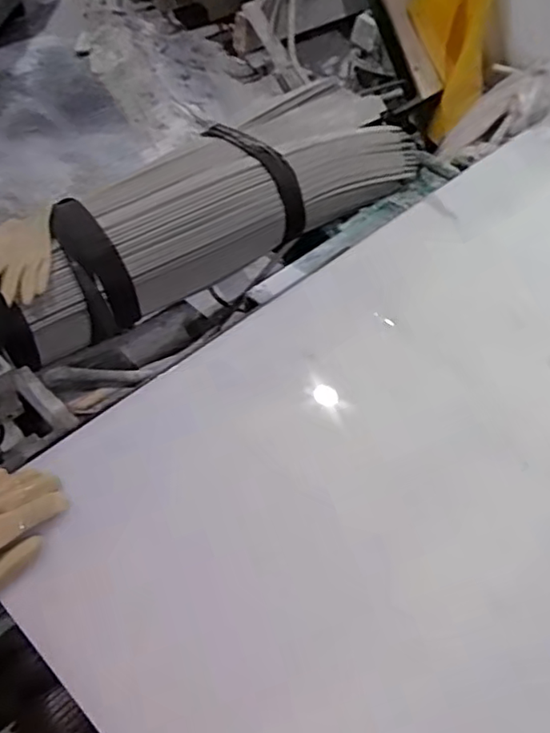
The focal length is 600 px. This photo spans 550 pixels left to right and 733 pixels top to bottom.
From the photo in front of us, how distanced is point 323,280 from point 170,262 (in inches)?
11.57

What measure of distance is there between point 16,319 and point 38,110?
76.56 inches

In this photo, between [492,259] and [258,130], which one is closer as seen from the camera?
[492,259]

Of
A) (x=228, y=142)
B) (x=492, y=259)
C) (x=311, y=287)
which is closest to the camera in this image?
(x=311, y=287)

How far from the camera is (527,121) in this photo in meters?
1.322

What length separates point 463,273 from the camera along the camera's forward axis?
3.167 ft

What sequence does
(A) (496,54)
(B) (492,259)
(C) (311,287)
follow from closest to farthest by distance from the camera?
(C) (311,287), (B) (492,259), (A) (496,54)

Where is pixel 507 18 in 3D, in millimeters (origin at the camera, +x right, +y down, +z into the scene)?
(486, -728, 1278)

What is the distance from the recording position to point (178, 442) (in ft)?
2.391

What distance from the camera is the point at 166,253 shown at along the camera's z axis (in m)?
1.044

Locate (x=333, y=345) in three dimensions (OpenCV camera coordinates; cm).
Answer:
(8.0, -2.9, 83.0)

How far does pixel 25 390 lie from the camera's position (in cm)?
77.9

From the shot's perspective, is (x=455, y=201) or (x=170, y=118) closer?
(x=455, y=201)

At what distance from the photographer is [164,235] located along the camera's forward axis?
1.049 meters

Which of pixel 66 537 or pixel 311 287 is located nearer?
pixel 66 537

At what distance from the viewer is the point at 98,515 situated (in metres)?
0.670

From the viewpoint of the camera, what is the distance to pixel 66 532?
0.647 metres

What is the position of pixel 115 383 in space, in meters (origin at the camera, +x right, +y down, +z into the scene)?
(-0.236, 0.025, 0.878)

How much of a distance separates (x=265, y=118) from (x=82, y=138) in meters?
1.355

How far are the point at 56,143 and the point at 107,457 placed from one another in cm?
196.4

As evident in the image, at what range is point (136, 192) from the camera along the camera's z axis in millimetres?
1076

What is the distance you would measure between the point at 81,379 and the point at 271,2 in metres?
2.330

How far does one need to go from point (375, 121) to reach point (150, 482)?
37.67 inches
